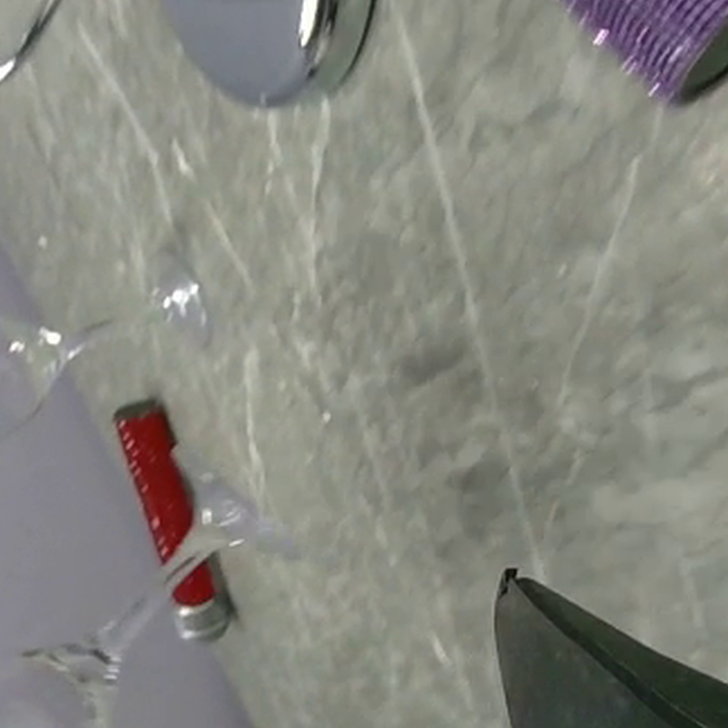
Q1. Relative to the gripper, is the purple glittery tube on the left? Reply YES or NO.
A1. NO

Q2. how far forward along the gripper's pointing direction is the purple glittery tube relative to the finger tips
(in centimetres)
A2. 10.4 cm

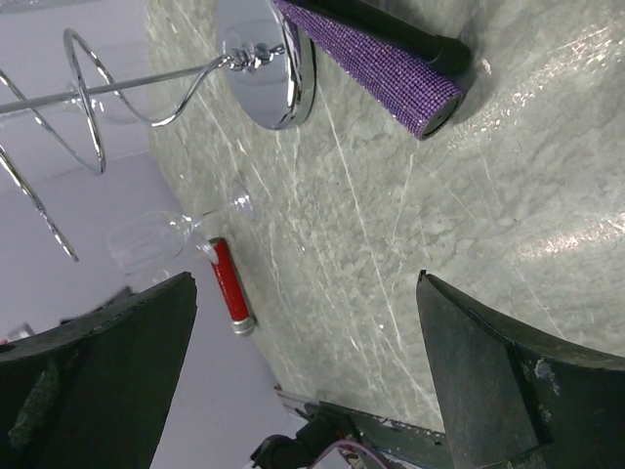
Q3. Relative to the gripper, is the purple glittery tube on the left? Reply YES or NO.
A3. NO

Q4. how far forward along the gripper's pointing direction is the purple glittery tube relative to the finger tips
(in centimetres)
A4. 11.9 cm

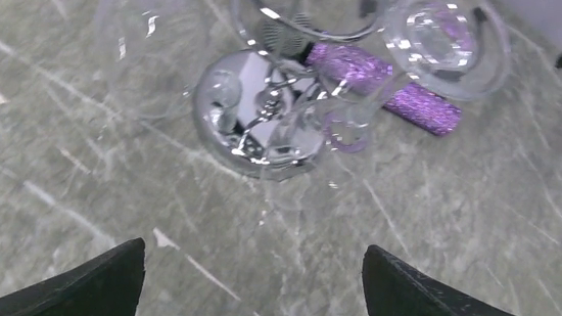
Q5. Relative to the gripper, is the purple glittery tube on the left? Reply YES or NO.
A5. NO

Q6. how far forward along the gripper's pointing direction is the purple glittery tube relative to the finger tips
(in centimetres)
A6. 28.7 cm

